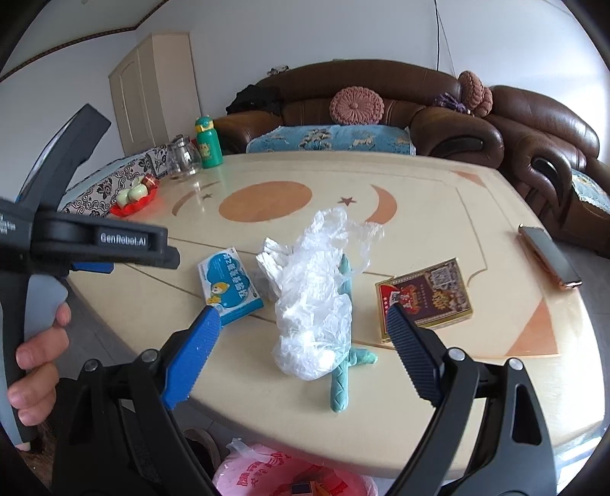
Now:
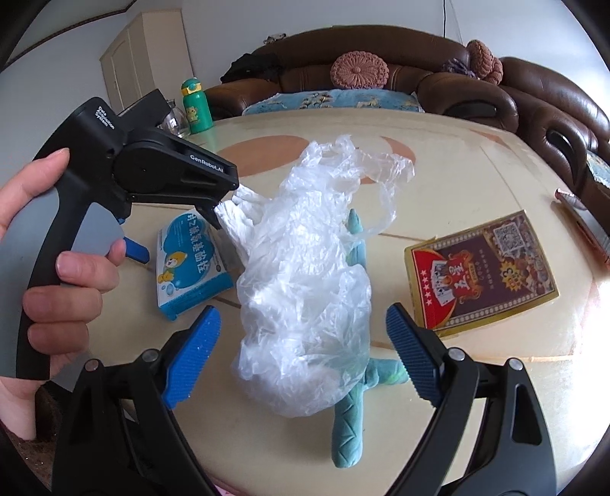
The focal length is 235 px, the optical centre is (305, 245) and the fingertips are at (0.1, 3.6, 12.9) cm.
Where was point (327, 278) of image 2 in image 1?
[327, 301]
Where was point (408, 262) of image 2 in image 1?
[377, 291]
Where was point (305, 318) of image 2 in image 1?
[315, 323]
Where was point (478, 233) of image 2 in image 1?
[421, 274]
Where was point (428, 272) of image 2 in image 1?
[388, 298]
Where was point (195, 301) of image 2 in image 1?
[238, 317]
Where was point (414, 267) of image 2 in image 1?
[380, 295]
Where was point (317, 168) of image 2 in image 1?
[320, 232]
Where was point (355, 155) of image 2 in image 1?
[345, 224]
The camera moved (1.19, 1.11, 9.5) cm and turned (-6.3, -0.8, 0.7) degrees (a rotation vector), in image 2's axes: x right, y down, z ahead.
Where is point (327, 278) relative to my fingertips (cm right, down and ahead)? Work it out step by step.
Same point in image 1: (327, 301)
Lens distortion: small
Without the rotation = (327, 301) rotated by (6.3, 0.8, -0.7) degrees = (330, 274)
Parallax in y = 274 - 278 = -4 px, too small to triangulate
Depth by eye: about 11.2 cm
Right of the camera = (x - centre x) * depth / focal length = (327 - 305) * 11.2 / 235 = 1.0 cm
Down from the camera = (y - centre y) * depth / focal length = (278 - 245) * 11.2 / 235 = 1.6 cm
Offset = (right, down, depth) - fingertips = (1.0, 1.6, 11.2) - (0.1, 3.6, 12.9) = (0.9, -2.0, -1.7) cm
Would closing now pinch that exact spot? no
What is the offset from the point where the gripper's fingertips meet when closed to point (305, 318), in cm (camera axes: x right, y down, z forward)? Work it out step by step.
Same point in image 1: (315, 323)
Lens distortion: too large to triangulate
Depth by eye: about 10.2 cm
Right of the camera = (x - centre x) * depth / focal length = (305 - 305) * 10.2 / 235 = 0.0 cm
Down from the camera = (y - centre y) * depth / focal length = (318 - 245) * 10.2 / 235 = 3.2 cm
Offset = (right, down, depth) - fingertips = (0.0, 3.2, 10.2) - (0.1, 3.6, 12.9) = (-0.1, -0.4, -2.7) cm
Would closing now pinch that exact spot? maybe
